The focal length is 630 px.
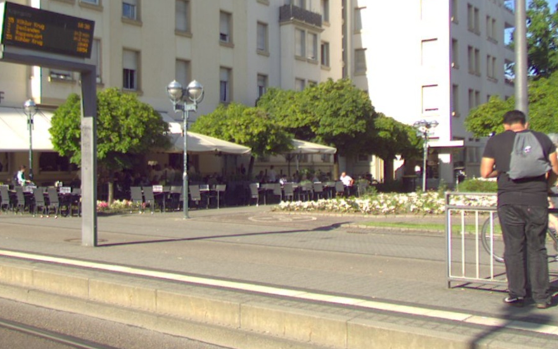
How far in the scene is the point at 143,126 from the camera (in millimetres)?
21041

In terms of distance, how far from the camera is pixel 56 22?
886cm

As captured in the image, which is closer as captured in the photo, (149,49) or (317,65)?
(149,49)

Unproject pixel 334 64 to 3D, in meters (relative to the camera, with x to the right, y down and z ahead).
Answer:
(4.05, -8.09, 49.04)

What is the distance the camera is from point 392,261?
343 inches

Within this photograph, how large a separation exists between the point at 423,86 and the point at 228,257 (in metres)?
41.7

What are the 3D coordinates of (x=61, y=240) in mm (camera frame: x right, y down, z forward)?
(-3916, 1159, 10988)

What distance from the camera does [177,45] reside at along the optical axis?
3391 centimetres

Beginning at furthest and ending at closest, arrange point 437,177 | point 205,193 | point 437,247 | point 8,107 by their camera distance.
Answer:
point 437,177 → point 8,107 → point 205,193 → point 437,247

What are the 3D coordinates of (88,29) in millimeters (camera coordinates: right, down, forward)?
(-2953, -2205, 9505)

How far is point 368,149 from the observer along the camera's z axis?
134 feet

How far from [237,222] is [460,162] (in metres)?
36.5

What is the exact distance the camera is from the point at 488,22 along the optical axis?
185ft

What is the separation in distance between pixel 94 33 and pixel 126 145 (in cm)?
1118

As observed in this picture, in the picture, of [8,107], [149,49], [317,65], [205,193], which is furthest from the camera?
[317,65]

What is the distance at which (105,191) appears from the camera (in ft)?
87.7

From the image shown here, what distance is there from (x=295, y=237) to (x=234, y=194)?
13.4 m

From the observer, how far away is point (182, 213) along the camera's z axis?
2173 cm

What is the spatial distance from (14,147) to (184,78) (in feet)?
47.0

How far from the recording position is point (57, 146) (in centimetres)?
2118

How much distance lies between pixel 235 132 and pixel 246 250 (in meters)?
18.1

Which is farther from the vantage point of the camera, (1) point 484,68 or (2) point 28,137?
(1) point 484,68

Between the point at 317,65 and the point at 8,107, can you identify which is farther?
the point at 317,65
